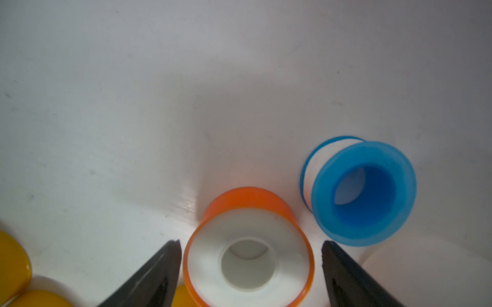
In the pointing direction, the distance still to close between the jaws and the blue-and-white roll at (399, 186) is 1 centimetre.
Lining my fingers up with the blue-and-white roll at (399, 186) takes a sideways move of 8 centimetres to the right.
